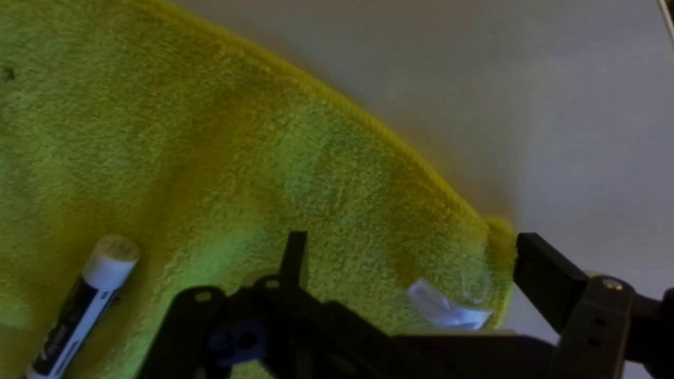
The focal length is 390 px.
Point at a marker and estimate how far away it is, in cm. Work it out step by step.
Position in the image: (116, 254)
Opposite edges: (65, 302), (96, 319)
Size in pixels = sqrt((96 - 65)^2 + (319 - 302)^2) = 35 px
True size ≈ 1.5 cm
Depth = focal length * true size / size in pixels = 390 * 1.5 / 35 = 16.7 cm
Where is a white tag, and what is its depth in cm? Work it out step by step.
Position in the image: (457, 317)
Opposite edges: (407, 293), (481, 326)
Size in pixels = sqrt((481 - 407)^2 + (326 - 293)^2) = 81 px
True size ≈ 3.4 cm
Depth = focal length * true size / size in pixels = 390 * 3.4 / 81 = 16.4 cm
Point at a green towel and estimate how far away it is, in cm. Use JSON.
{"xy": [181, 146], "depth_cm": 16.6}
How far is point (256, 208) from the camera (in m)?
0.166
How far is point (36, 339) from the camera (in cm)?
20.3
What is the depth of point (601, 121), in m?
0.149
